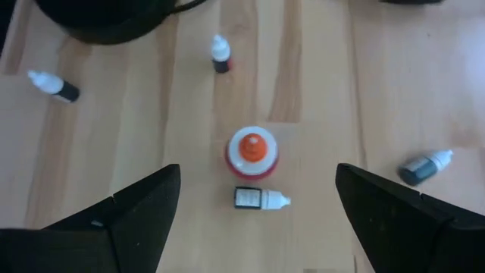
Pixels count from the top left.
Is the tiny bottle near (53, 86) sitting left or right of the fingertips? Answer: left
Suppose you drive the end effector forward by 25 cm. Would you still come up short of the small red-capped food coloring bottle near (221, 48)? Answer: no
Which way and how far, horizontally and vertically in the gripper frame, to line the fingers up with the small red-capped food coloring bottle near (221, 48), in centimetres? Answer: left 2.8 cm; up 5.0 cm
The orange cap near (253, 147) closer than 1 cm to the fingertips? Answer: no
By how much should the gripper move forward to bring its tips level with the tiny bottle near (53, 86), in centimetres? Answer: 12.3 cm
